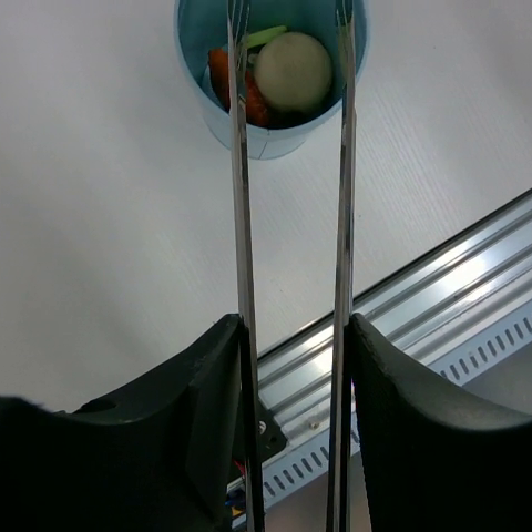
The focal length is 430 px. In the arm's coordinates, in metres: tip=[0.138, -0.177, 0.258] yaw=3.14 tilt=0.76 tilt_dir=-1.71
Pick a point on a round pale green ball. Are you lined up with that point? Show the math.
Round pale green ball: at (293, 70)
Going straight down, the gripper lands at: (263, 255)
Gap right in the picture: about 0.020 m
Gap up in the picture: about 0.140 m
Picture right, in the arm's axes = (cos(yaw), sin(yaw)) = (cos(3.14), sin(3.14)) = (-1.000, 0.002)
Picture up, in the arm's axes = (-sin(yaw), cos(yaw)) = (-0.002, -1.000)
Move = gap right * picture right + gap up * picture up = 0.020 * (-1.000, 0.002) + 0.140 * (-0.002, -1.000) = (-0.020, -0.140) m
Target = tip + move = (0.138, -0.177) + (-0.020, -0.140) = (0.118, -0.317) m
Distance to move = sqrt((-0.020)^2 + (-0.140)^2) = 0.141 m
Lined up (within 0.02 m)? 0.141 >= 0.02, so no
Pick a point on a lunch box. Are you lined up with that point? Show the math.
Lunch box: at (263, 139)
Going straight down, the gripper lands at: (263, 255)
Gap right in the picture: about -0.005 m
Gap up in the picture: about 0.080 m
Picture right, in the arm's axes = (cos(yaw), sin(yaw)) = (cos(3.14), sin(3.14)) = (-1.000, 0.002)
Picture up, in the arm's axes = (-sin(yaw), cos(yaw)) = (-0.002, -1.000)
Move = gap right * picture right + gap up * picture up = -0.005 * (-1.000, 0.002) + 0.080 * (-0.002, -1.000) = (0.005, -0.080) m
Target = tip + move = (0.138, -0.177) + (0.005, -0.080) = (0.143, -0.257) m
Distance to move = sqrt(0.005^2 + (-0.080)^2) = 0.080 m
Lined up (within 0.02 m)? 0.080 >= 0.02, so no
